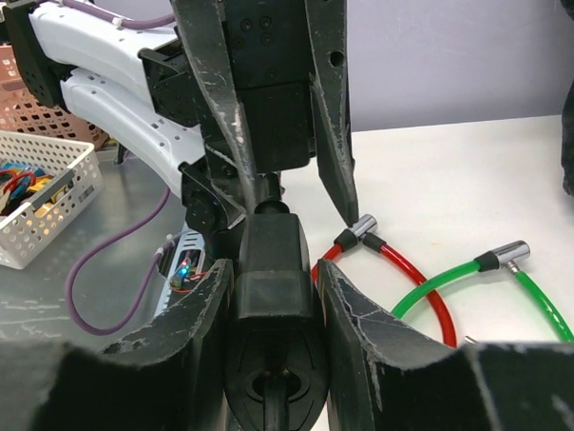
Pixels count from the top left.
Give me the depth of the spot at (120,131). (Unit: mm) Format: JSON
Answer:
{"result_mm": 468}
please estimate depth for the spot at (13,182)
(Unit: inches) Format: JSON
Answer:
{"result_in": 26.4}
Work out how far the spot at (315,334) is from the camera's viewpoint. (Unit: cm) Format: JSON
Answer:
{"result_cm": 10.3}
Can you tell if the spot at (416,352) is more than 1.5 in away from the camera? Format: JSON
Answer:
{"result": true}
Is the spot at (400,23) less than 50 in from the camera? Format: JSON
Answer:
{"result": true}
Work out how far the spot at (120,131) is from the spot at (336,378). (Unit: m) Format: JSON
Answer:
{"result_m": 0.440}
